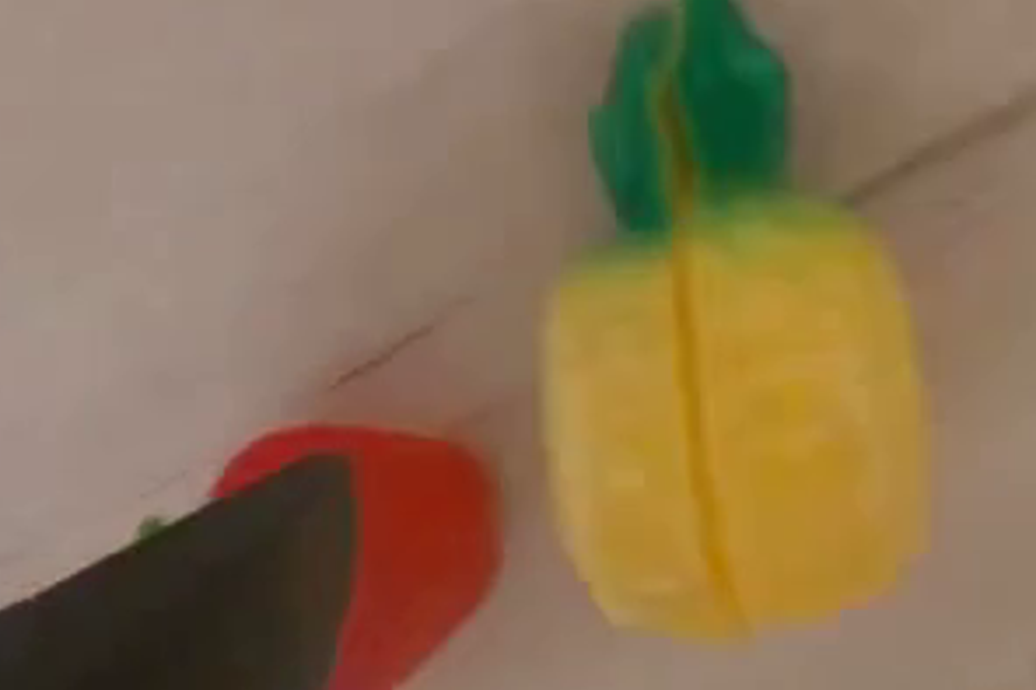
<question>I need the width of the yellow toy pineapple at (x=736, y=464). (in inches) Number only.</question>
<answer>1.7</answer>
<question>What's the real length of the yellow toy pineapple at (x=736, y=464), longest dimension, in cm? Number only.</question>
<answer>7.7</answer>
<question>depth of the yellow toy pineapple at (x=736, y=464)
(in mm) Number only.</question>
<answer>126</answer>
